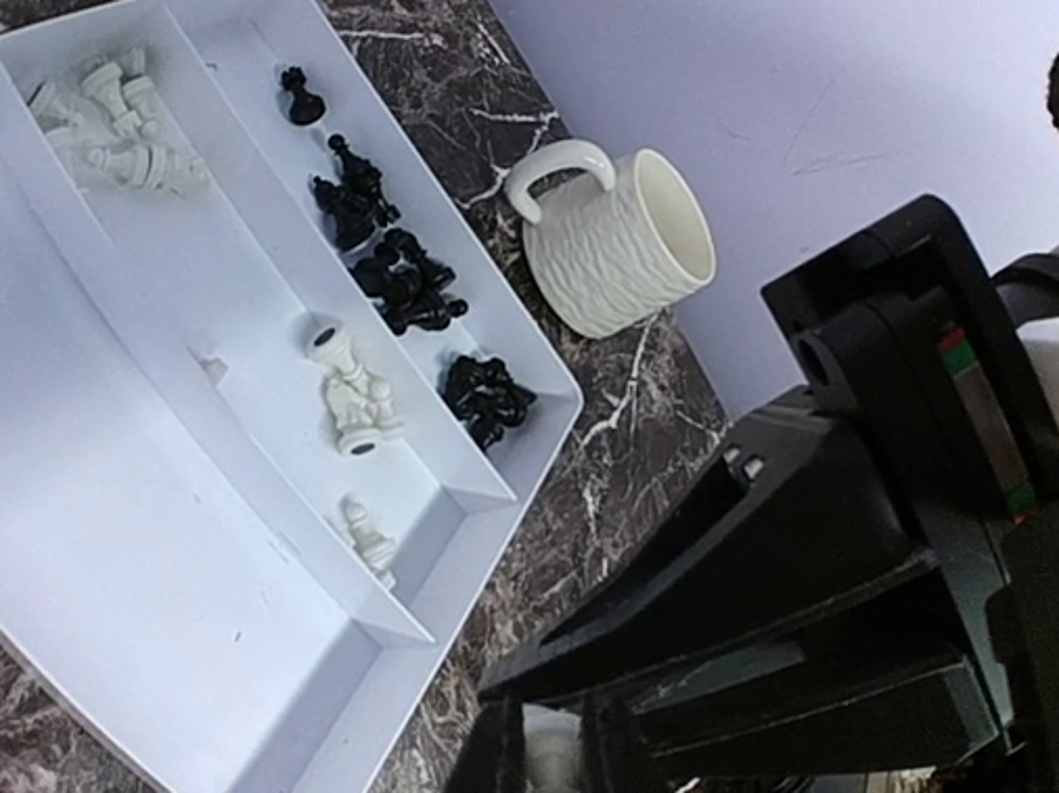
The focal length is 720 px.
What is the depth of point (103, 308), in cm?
21.4
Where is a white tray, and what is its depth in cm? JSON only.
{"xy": [128, 511], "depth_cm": 20.2}
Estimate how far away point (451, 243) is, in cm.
34.4
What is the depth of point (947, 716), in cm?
8.5
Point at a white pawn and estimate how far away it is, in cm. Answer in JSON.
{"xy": [384, 549], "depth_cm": 26.7}
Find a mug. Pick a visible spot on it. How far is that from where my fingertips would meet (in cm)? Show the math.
Where the fingertips would meet: at (554, 728), depth ≈ 9.2 cm
Mug: at (618, 241), depth ≈ 40.2 cm
Ahead = object depth − fingertip depth = 40.2 − 9.2 = 31.0 cm
Right of the fingertips ≈ 4.4 cm
Down from the fingertips ≈ -11.4 cm
Straight-line distance = √(ahead² + right² + down²) = √(31.0² + 4.4² + (-11.4)²) = 33.3 cm
